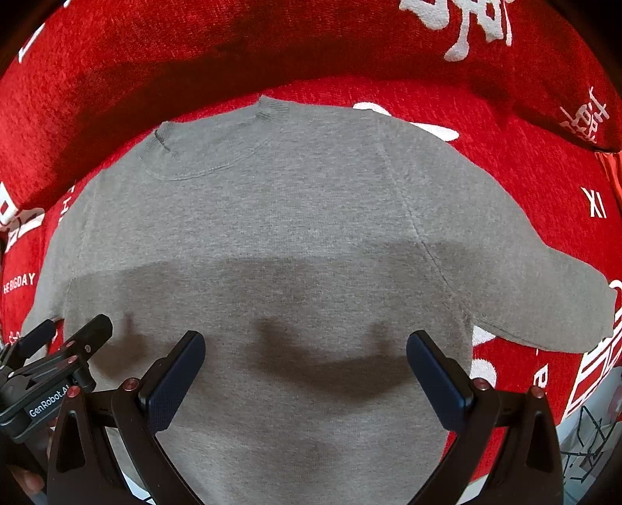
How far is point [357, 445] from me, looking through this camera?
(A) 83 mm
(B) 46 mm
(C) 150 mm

C

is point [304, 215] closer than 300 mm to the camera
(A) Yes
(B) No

A

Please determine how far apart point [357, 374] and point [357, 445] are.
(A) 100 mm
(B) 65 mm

B

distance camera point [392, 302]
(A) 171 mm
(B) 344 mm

A

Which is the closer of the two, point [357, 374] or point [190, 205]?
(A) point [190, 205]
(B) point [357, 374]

B

